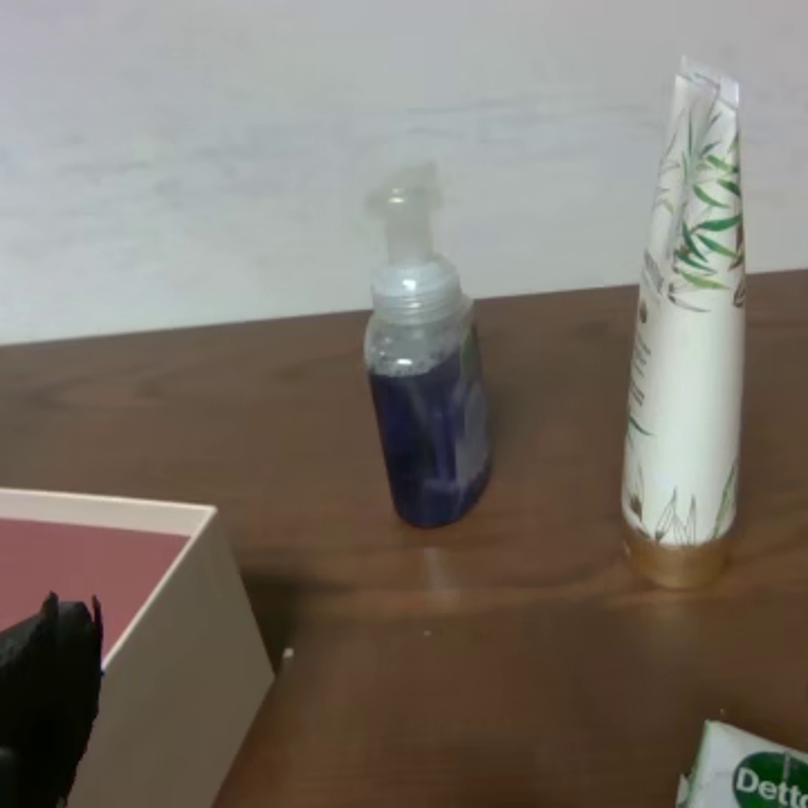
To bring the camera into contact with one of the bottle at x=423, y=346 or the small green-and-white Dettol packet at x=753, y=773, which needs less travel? the small green-and-white Dettol packet
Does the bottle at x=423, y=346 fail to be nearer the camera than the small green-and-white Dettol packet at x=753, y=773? yes
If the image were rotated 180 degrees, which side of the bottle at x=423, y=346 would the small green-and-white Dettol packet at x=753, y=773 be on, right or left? left
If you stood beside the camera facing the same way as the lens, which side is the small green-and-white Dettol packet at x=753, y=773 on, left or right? right
